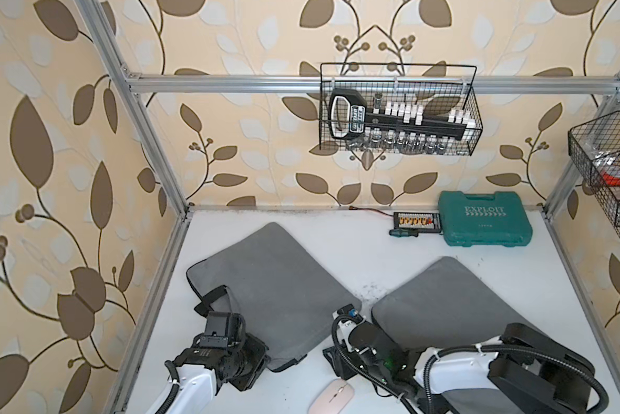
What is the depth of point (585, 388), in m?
0.487
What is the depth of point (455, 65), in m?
0.921
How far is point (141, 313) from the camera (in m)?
1.054
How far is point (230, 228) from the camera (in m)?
1.197
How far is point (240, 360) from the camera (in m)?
0.738
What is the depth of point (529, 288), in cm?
105.0
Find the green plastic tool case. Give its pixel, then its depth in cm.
(500, 219), 114.3 cm
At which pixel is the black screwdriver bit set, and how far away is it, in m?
(405, 224), 1.174 m
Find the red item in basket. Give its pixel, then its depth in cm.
(612, 175), 82.1 cm
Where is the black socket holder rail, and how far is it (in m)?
(349, 118), 0.868 m
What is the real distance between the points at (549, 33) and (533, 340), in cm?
72.0
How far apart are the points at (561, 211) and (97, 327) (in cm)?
132.9
